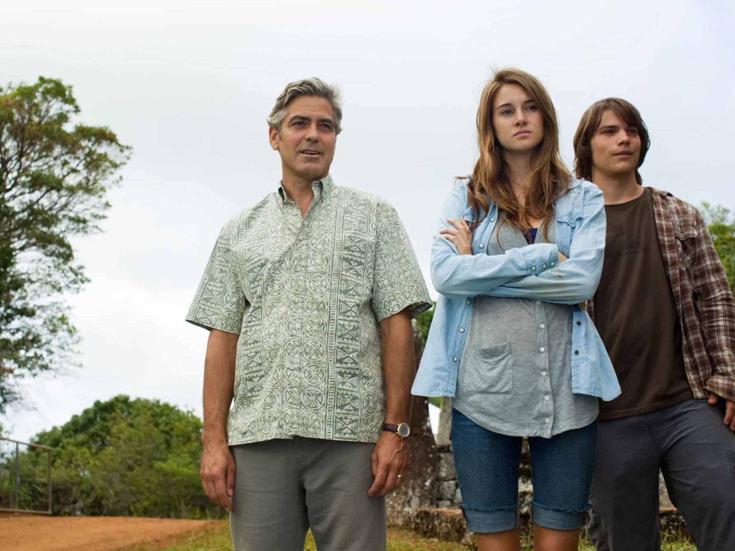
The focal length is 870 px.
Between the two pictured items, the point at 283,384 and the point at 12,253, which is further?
the point at 12,253

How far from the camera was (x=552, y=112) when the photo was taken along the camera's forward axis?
319 centimetres

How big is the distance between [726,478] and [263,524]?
172 centimetres

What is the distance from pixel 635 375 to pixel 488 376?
0.85m

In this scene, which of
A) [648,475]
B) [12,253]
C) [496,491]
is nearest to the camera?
[496,491]

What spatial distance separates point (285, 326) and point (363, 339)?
0.95 feet

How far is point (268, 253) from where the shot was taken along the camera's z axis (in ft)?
10.8

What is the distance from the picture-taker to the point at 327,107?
338cm

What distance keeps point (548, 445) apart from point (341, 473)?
28.5 inches

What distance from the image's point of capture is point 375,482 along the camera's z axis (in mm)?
2995

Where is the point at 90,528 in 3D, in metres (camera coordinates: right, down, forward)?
(-3.90, 3.57, 12.19)

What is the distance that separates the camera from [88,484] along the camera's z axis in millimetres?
20571

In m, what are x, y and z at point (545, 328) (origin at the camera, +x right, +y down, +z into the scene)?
(0.60, 0.18, 2.94)

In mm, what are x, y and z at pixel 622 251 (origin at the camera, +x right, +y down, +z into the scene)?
(1051, -100, 3582)

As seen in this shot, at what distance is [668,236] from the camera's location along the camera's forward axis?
3.57 m

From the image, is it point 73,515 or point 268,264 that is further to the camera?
point 73,515

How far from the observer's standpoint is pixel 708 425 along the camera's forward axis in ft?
10.9

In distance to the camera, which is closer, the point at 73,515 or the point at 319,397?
the point at 319,397

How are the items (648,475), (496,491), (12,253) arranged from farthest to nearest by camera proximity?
(12,253) → (648,475) → (496,491)

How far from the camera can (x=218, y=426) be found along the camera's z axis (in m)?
3.21

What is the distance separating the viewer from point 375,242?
3.29 m

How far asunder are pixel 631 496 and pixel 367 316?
1.28 meters

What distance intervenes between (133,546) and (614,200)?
7.31 metres
